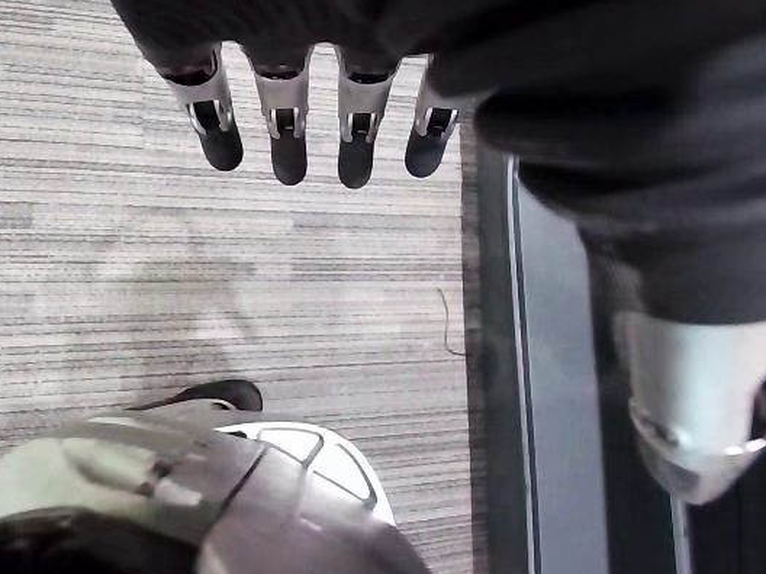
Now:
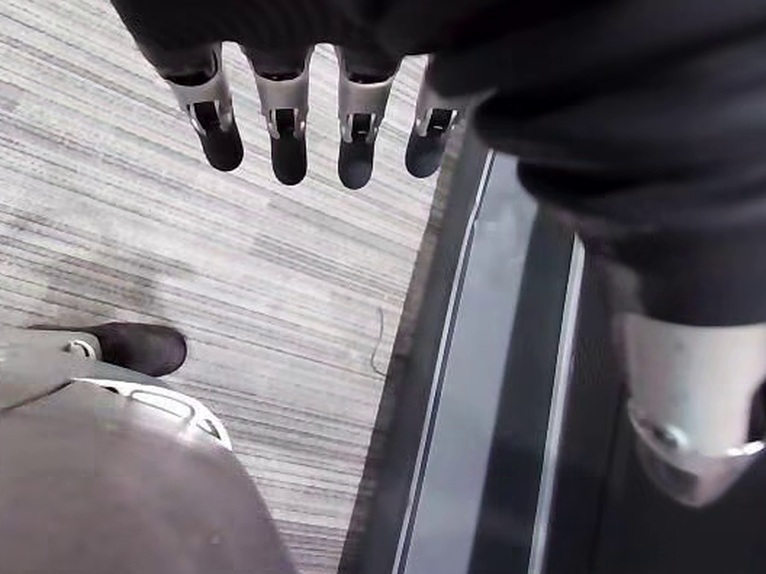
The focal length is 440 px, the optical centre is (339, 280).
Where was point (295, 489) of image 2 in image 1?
[406, 490]
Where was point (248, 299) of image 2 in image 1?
[304, 324]
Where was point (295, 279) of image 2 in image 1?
[343, 289]
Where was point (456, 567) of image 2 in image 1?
[594, 532]
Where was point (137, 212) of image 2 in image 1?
[173, 278]
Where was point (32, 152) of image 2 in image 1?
[61, 256]
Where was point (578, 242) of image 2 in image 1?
hidden
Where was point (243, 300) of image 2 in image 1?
[299, 328]
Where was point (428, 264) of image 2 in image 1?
[475, 227]
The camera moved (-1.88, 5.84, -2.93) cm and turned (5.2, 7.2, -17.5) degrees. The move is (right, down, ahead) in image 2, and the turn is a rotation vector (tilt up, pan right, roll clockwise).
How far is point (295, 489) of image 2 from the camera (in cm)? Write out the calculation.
Same point in image 1: (406, 490)
Lens distortion: small
With the camera's turn undone = (406, 490) rotated by (-5.2, -7.2, 17.5) degrees = (278, 543)
Parallax in y = 543 - 489 = 54 px
Pixels from centre = 543 - 280 = 263 px
Depth = (focal length × move down - pixels from centre × move ahead) / parallax = (440 × 5.84 - 263 × (-2.93)) / 54 = (2569.6 - (-770.59)) / 54 = 3340.19 / 54 = 61.9 cm
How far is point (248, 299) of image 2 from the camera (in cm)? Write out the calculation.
Same point in image 1: (304, 324)
Lens distortion: small
With the camera's turn undone = (304, 324) rotated by (-5.2, -7.2, 17.5) degrees = (229, 344)
Parallax in y = 344 - 299 = 45 px
Pixels from centre = 344 - 280 = 64 px
Depth = (focal length × move down - pixels from centre × move ahead) / parallax = (440 × 5.84 - 64 × (-2.93)) / 45 = (2569.6 - (-187.52)) / 45 = 2757.12 / 45 = 61.3 cm
